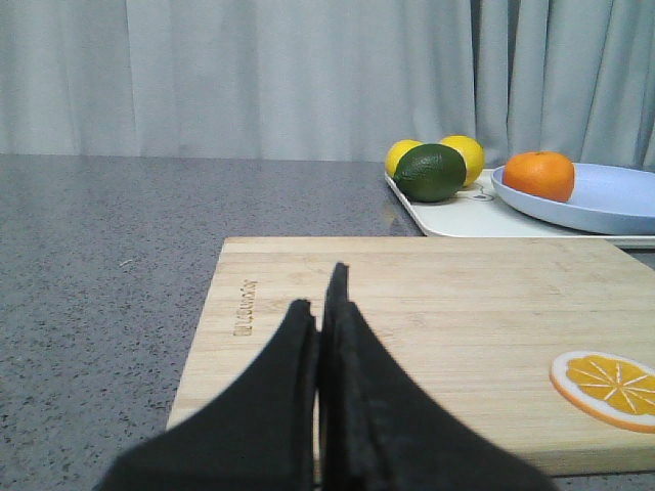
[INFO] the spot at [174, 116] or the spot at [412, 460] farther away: the spot at [174, 116]
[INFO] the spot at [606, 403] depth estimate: 22.7 centimetres
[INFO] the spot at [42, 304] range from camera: 33.4 centimetres
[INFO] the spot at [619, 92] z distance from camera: 80.9 centimetres
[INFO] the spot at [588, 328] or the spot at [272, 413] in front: the spot at [272, 413]
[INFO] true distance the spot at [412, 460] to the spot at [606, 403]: 20.9 centimetres
